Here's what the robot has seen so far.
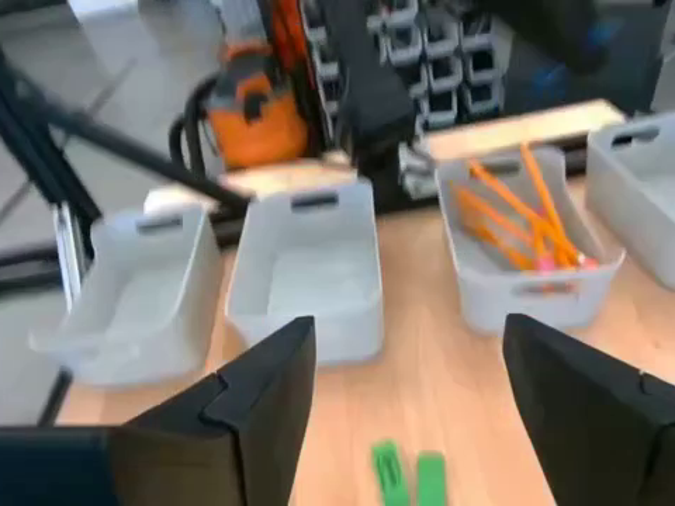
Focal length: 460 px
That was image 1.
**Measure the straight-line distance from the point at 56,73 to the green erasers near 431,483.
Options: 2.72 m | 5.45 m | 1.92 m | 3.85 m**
5.45 m

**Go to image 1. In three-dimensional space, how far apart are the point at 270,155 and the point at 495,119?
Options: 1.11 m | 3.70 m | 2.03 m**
1.11 m

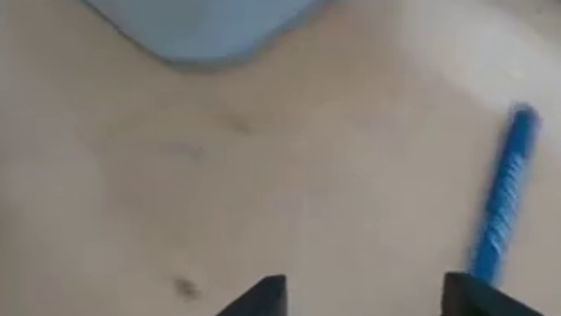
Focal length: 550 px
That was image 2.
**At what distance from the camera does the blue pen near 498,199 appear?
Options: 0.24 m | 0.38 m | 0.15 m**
0.15 m

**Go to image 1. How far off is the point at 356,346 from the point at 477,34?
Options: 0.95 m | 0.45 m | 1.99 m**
1.99 m

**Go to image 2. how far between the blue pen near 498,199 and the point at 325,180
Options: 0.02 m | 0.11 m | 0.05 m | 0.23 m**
0.05 m

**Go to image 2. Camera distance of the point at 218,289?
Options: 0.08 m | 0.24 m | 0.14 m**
0.14 m

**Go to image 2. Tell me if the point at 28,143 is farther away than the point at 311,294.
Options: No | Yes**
Yes

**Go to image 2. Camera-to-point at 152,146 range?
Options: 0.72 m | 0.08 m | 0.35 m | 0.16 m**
0.16 m

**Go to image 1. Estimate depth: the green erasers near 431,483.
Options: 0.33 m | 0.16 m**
0.33 m

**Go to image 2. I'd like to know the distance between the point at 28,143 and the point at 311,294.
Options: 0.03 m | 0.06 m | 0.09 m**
0.09 m

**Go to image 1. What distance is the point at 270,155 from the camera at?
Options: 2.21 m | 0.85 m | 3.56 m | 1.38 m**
2.21 m

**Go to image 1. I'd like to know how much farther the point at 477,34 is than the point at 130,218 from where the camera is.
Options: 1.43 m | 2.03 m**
1.43 m

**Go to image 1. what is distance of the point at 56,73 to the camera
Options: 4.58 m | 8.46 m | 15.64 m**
4.58 m

